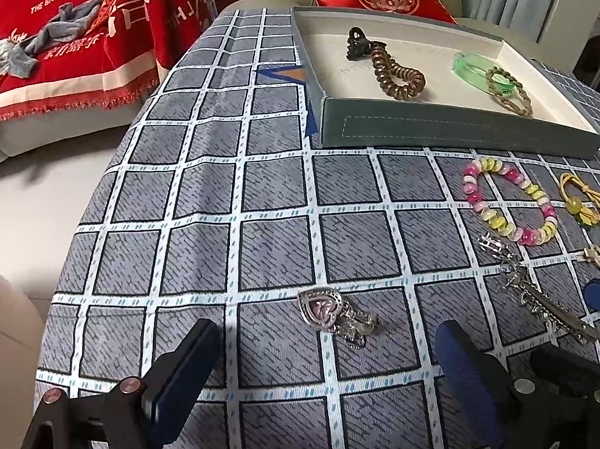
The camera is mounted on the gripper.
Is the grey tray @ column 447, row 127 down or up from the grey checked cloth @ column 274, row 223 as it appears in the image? Up
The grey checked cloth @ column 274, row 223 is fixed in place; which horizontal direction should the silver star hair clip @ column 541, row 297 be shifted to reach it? Left
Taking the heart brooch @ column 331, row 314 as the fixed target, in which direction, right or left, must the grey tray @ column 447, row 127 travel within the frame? Left
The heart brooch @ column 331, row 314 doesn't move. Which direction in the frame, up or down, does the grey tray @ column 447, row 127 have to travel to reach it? Down
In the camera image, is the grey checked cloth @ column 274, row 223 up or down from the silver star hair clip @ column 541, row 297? Up
